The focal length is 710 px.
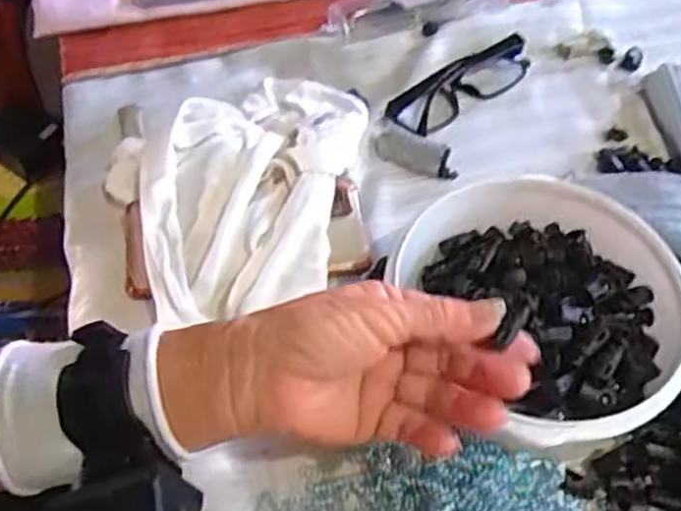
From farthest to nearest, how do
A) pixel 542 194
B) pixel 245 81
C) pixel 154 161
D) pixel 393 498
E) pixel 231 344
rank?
pixel 245 81
pixel 154 161
pixel 542 194
pixel 393 498
pixel 231 344

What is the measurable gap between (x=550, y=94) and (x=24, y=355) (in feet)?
1.524

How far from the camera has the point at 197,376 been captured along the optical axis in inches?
12.06

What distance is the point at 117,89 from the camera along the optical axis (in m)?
0.606

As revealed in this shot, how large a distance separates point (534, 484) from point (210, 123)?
32.8 centimetres

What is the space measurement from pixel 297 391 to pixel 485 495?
13.3cm

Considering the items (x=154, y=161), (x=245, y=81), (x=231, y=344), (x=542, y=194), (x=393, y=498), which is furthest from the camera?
(x=245, y=81)

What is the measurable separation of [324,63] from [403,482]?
1.195 feet

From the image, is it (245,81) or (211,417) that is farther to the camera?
(245,81)

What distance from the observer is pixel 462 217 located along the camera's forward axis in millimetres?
454

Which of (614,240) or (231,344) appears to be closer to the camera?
(231,344)

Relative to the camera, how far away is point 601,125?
1.889 ft

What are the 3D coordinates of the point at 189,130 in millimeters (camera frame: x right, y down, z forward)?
(-112, -93, 522)

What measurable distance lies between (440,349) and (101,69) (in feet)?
1.450

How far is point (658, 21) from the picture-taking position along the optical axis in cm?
65.2

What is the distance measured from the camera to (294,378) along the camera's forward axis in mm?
305

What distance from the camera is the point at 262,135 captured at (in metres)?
0.515

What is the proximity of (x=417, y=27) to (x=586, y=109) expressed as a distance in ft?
0.521

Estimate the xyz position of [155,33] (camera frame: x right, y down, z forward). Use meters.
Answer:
(-0.171, -0.205, 0.653)

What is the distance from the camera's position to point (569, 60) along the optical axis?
0.628 metres

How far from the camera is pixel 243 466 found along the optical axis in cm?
41.0

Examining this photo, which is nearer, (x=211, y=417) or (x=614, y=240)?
(x=211, y=417)

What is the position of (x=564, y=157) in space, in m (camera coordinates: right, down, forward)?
(0.171, -0.075, 0.558)
